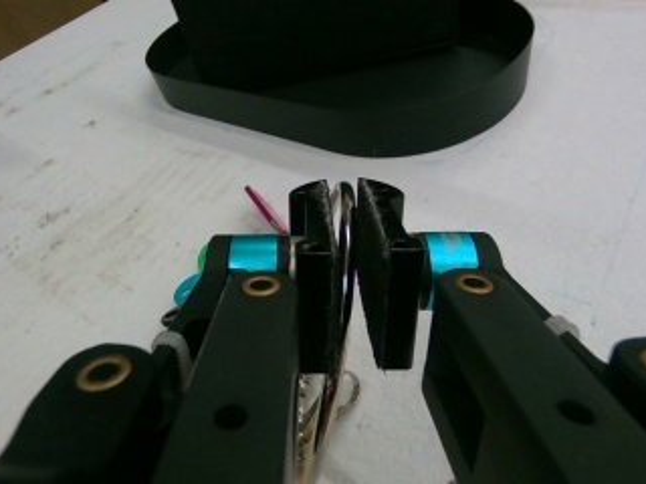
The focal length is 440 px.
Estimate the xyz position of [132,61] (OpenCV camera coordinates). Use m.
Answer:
(-0.191, -0.181, 0.430)

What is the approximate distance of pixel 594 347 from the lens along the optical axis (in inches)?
5.97

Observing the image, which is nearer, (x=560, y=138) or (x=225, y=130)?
(x=560, y=138)

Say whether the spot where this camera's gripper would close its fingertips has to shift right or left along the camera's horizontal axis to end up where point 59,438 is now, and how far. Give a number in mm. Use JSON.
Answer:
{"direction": "left", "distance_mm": 31}

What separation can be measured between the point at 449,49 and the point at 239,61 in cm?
14.8

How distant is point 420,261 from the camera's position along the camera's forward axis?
3.34 inches

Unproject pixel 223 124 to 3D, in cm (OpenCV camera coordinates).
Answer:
(-7.0, -8.3, 30.6)

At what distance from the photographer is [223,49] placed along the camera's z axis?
30.9cm

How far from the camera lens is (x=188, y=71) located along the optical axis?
1.221 feet

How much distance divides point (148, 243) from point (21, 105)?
11.88 inches

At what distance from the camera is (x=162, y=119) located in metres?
0.33

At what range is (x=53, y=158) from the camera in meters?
0.33

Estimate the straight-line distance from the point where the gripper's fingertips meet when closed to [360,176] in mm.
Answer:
132

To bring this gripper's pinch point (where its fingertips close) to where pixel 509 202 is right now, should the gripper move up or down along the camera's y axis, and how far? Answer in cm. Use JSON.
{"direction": "up", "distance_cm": 2.4}

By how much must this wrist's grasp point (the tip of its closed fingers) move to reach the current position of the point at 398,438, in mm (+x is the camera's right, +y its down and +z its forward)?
(20, 58, 31)

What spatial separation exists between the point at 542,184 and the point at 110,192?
249 mm

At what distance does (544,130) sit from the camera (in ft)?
0.76

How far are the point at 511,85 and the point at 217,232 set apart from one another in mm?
173

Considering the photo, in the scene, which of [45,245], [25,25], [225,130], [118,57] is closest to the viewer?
[45,245]

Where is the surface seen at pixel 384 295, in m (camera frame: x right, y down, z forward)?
(0.012, 0.010, 0.086)

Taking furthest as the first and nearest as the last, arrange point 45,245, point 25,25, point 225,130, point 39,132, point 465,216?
point 25,25 > point 39,132 > point 225,130 > point 45,245 > point 465,216

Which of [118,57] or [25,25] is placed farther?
[25,25]

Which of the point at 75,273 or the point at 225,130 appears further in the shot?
the point at 225,130

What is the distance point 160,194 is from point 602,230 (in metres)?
0.23

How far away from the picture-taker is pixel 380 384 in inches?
6.20

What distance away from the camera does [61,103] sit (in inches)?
15.60

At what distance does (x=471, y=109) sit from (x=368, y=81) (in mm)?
99
